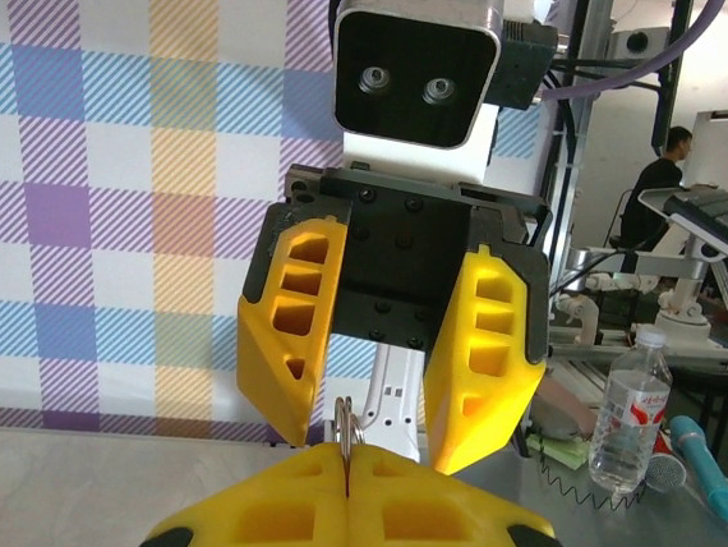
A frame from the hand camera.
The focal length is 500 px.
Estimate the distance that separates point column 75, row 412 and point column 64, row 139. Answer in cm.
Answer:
41.5
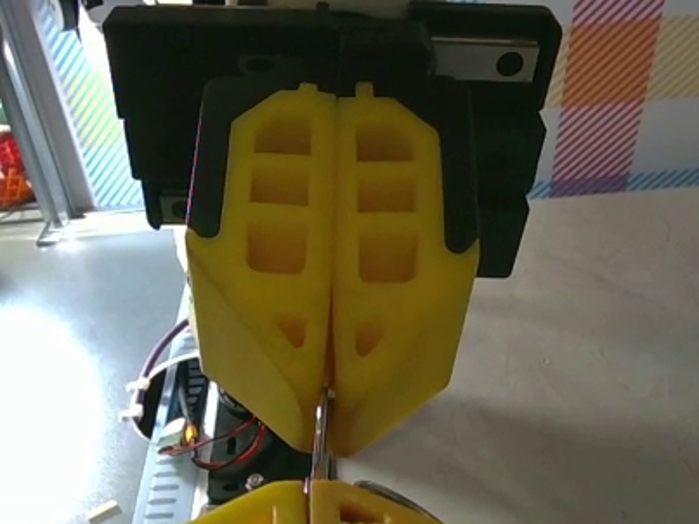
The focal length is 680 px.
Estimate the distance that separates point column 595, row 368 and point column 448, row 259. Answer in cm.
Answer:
45.7
